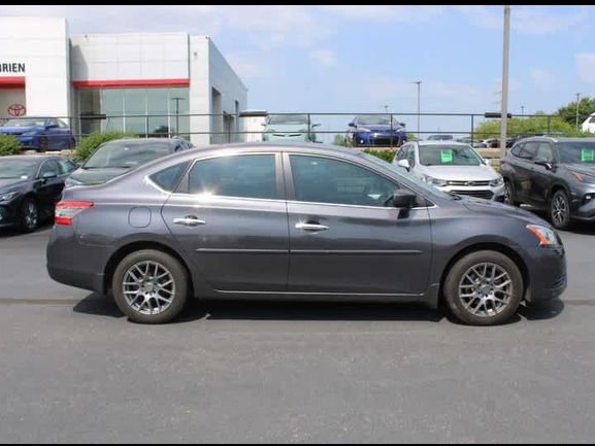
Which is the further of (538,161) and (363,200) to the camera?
(538,161)

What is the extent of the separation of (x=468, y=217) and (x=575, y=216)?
6.62 m

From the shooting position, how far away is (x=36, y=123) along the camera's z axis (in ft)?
78.5

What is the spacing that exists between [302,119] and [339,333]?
18.1 meters

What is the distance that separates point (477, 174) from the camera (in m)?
12.7

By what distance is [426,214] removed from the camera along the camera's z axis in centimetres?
574

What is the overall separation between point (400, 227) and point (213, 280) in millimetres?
1714

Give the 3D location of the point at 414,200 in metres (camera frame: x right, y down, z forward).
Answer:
(1.02, -0.20, 5.73)

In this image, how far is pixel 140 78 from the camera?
36.8 m

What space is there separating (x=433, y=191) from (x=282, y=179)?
4.65 feet

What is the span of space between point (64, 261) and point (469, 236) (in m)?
3.66

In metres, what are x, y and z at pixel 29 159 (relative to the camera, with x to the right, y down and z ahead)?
(-5.44, -1.30, 13.36)

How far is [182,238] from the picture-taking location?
19.0 ft

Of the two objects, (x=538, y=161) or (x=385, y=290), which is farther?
(x=538, y=161)

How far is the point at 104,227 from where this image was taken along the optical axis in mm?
5893

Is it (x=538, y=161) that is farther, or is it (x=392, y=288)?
(x=538, y=161)

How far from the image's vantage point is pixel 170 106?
122ft

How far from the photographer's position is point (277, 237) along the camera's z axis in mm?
5713

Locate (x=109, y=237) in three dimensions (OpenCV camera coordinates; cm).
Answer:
(-167, 13, 586)

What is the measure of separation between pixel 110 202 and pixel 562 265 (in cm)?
412

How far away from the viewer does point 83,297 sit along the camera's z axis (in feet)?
22.8
